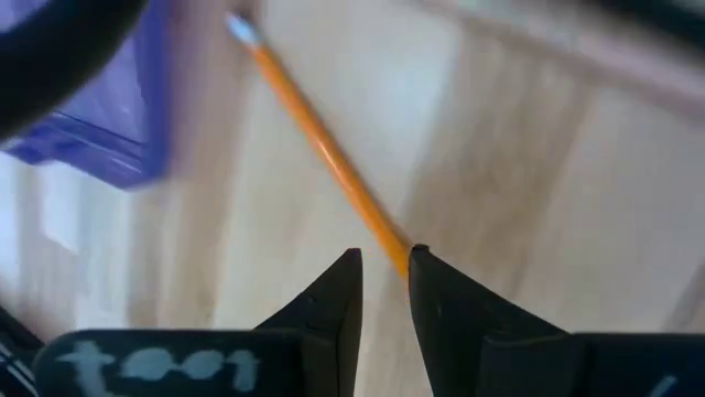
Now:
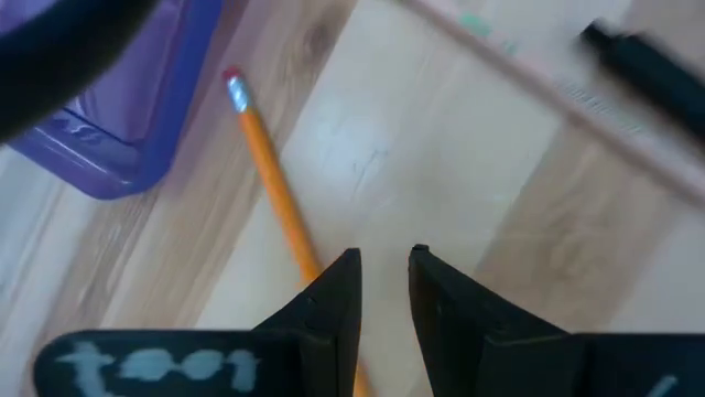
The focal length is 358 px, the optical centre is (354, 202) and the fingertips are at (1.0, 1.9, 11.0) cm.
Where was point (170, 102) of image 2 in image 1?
[154, 100]
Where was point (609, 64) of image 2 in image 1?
out of view
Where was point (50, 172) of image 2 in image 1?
[88, 174]
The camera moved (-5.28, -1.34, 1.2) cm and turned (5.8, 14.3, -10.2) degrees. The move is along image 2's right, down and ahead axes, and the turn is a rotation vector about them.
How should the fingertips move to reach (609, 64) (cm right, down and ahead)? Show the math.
Same point in image 1: out of view, so can't triangulate
Estimated depth ≈ 11.6 cm
Right of the camera = (x − centre x) × depth ÷ focal length = (609 − 354) × 11.6 ÷ 358 = 8.3 cm
Down from the camera = (y − centre y) × depth ÷ focal length = (64 − 202) × 11.6 ÷ 358 = -4.5 cm
From the fingertips = (right, down, depth) − fingertips = (8.3, -4.5, 11.6) − (1.0, 1.9, 11.0) = (7.3, -6.4, 0.6) cm
Would closing now pinch that exact spot? no
